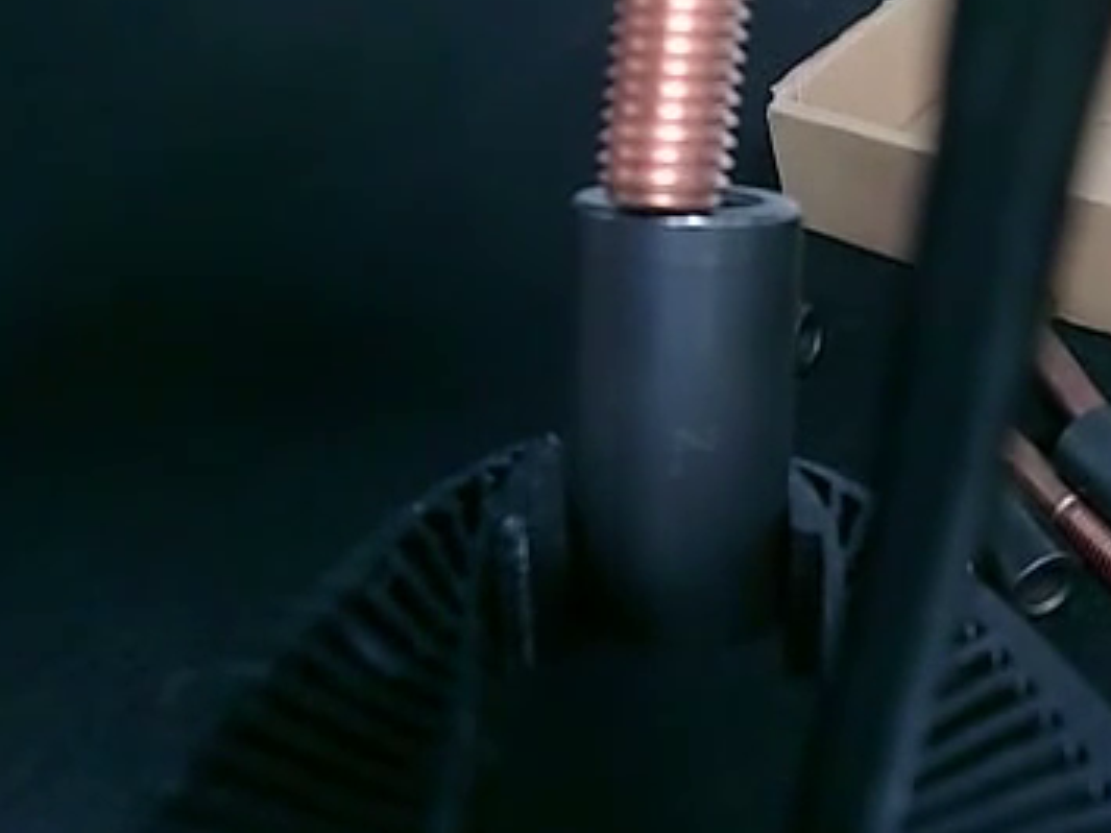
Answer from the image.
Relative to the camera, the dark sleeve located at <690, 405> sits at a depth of 4.6in.
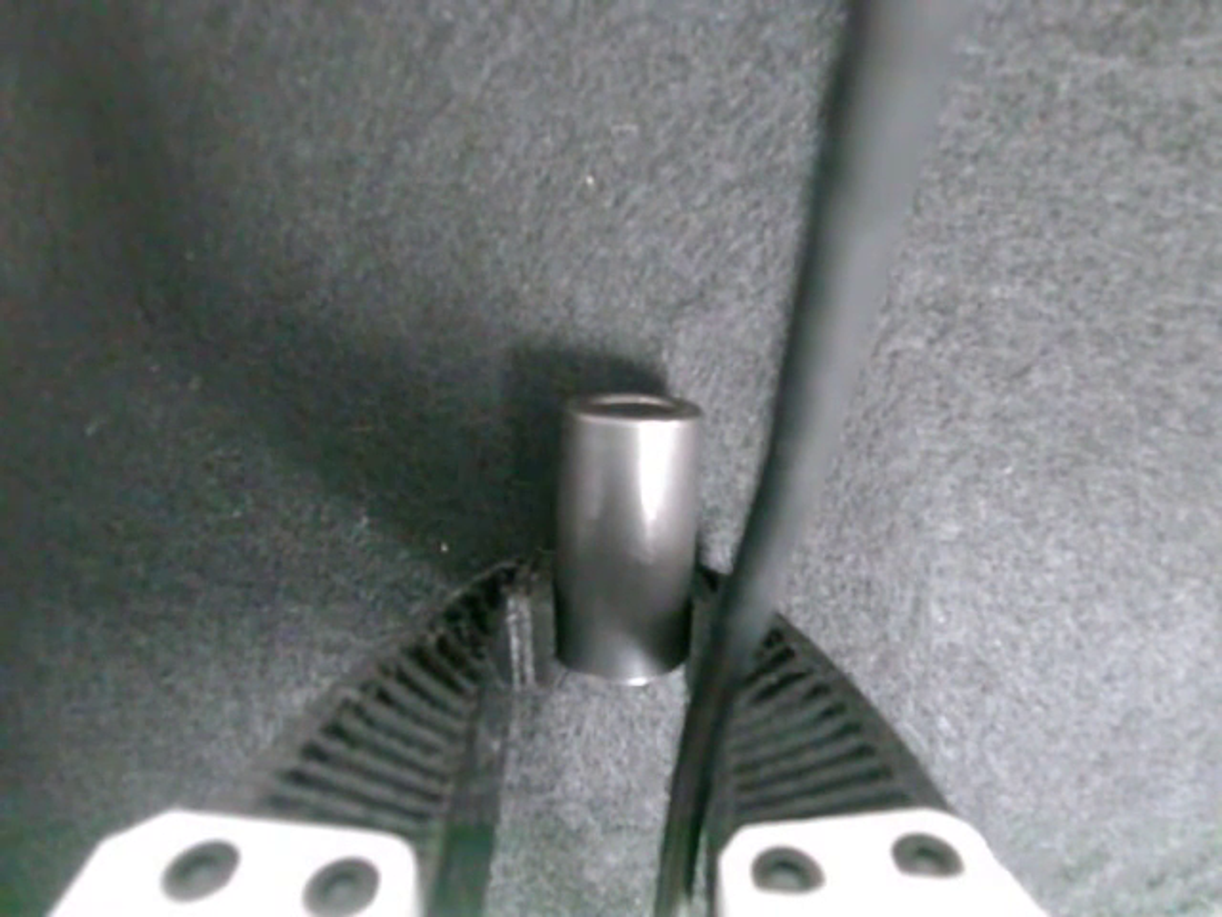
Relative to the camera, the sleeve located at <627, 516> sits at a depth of 4.9in.
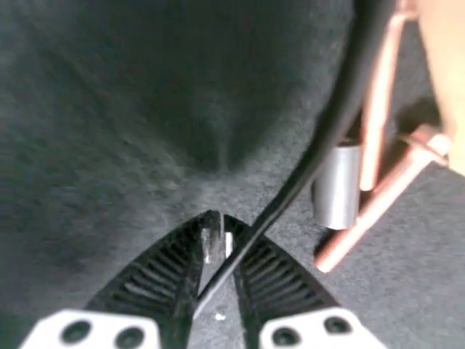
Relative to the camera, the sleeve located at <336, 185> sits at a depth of 4.9in.
